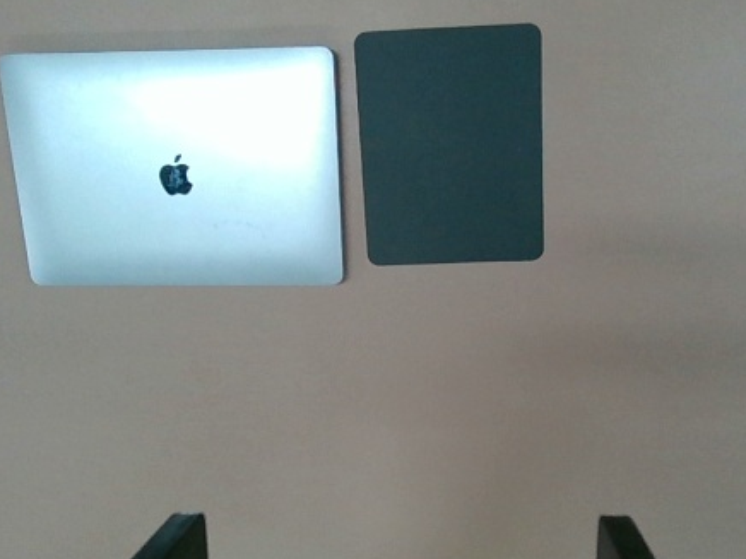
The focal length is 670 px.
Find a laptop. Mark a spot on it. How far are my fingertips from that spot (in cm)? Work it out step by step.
Where the fingertips would meet: pixel (401, 550), depth ≈ 16.4 cm
Laptop: pixel (182, 168), depth ≈ 60.5 cm
Forward = object depth − fingertip depth = 60.5 − 16.4 = 44.1 cm
Right of the fingertips ≈ -22.9 cm
Down from the fingertips ≈ -18.3 cm
Total distance = √(forward² + right² + down²) = √(44.1² + (-22.9)² + (-18.3)²) = 53.0 cm
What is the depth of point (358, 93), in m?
0.589
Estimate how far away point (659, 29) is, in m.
0.571
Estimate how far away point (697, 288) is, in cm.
61.9
